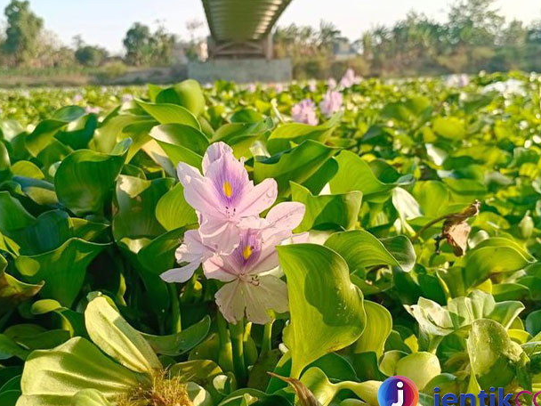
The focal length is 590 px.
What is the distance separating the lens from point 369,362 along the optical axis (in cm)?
58

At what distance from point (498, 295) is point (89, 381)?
55cm

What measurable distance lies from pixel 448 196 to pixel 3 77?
39233 millimetres

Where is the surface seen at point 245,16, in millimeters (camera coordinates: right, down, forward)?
(-461, -3388, 10789)

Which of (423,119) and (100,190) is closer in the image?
(100,190)

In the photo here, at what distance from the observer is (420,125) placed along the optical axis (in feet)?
6.65

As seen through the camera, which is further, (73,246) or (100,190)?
(100,190)

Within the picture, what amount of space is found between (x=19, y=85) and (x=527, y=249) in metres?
31.2

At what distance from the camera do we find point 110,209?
0.87m

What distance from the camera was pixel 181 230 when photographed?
0.63 metres

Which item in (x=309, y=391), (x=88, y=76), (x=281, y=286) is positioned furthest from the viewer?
(x=88, y=76)

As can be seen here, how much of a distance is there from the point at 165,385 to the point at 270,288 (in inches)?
4.8

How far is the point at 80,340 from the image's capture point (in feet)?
1.67

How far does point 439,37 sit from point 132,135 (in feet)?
193

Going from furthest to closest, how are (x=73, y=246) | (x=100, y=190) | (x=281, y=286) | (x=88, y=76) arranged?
(x=88, y=76), (x=100, y=190), (x=73, y=246), (x=281, y=286)

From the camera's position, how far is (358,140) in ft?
6.55

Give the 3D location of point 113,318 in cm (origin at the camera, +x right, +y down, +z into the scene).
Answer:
(-14, 10, 53)

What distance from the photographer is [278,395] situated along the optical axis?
49cm

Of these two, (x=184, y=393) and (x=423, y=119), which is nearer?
(x=184, y=393)

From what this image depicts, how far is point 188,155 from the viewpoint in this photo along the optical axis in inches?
29.1

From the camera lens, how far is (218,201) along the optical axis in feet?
1.61

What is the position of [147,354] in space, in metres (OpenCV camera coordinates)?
(-0.11, 0.14, 0.53)

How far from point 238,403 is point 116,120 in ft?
2.28
